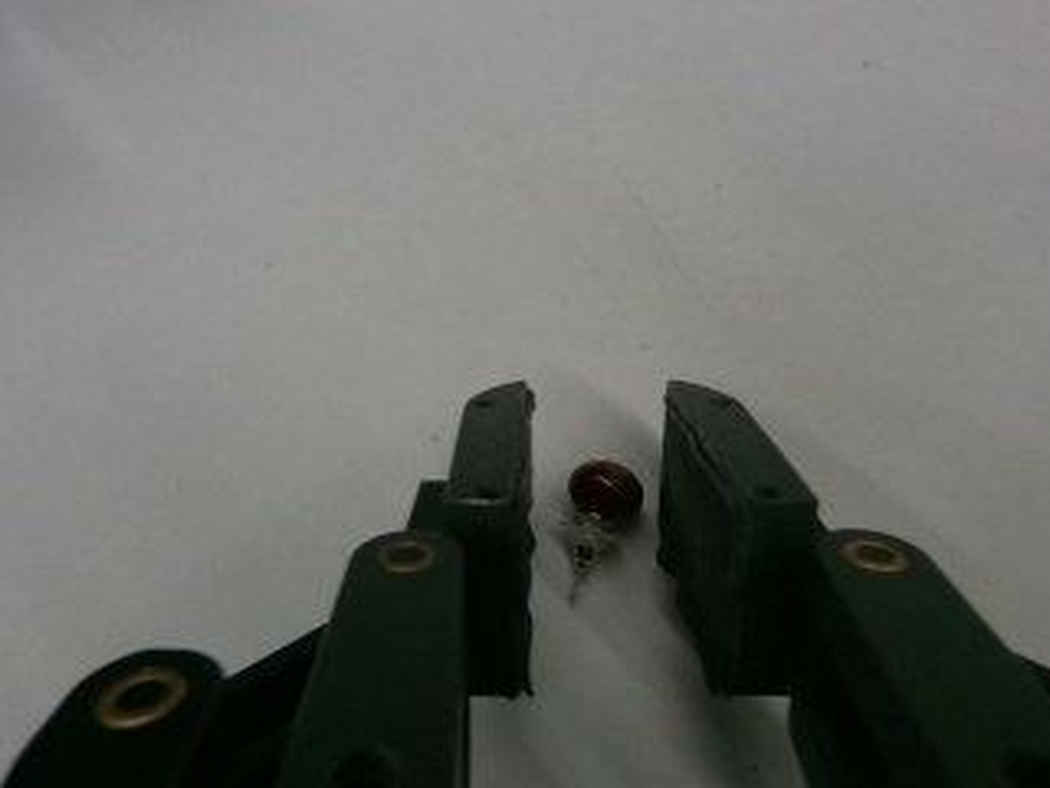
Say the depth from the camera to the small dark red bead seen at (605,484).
10.4 centimeters
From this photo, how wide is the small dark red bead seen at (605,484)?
1.1 centimeters
